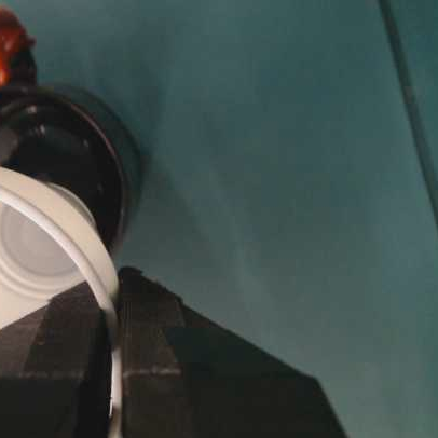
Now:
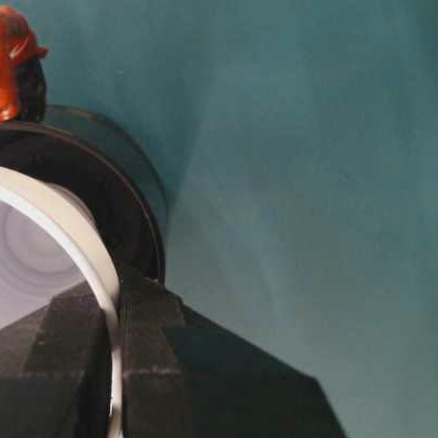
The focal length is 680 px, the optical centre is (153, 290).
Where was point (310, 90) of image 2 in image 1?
[251, 62]
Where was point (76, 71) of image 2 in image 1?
[63, 60]
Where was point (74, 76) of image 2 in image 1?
[63, 64]
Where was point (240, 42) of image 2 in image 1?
[191, 28]
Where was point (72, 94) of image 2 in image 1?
[62, 79]
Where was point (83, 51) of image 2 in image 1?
[68, 44]
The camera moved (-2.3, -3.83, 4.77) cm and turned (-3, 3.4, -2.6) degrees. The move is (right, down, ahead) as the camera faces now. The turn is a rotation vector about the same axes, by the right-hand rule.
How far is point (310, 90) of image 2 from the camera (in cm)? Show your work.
Same point in image 1: (251, 62)
Lens distortion: small
Without the rotation = (251, 62) rotated by (3, -3.4, 2.6) degrees = (223, 27)
Shift in x = 223 - 310 = -87 px
Pixels from centre = 223 - 153 = 70 px
Depth = (focal length * move right - pixels from centre * move ahead) / shift = (680 * (-2.3) - 70 * 4.77) / (-87) = (-1564 - 333.9) / (-87) = -1897.9 / (-87) = 21.8 cm
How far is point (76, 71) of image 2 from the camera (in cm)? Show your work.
Same point in image 1: (63, 60)
Lens distortion: small
Without the rotation = (63, 60) rotated by (3, -3.4, 2.6) degrees = (31, 12)
Shift in y = 12 - 71 = -59 px
Pixels from centre = 12 - 290 = -278 px
Depth = (focal length * move down - pixels from centre * move ahead) / shift = (680 * (-3.83) - (-278) * 4.77) / (-59) = (-2604.4 - (-1326.06)) / (-59) = -1278.34 / (-59) = 21.7 cm
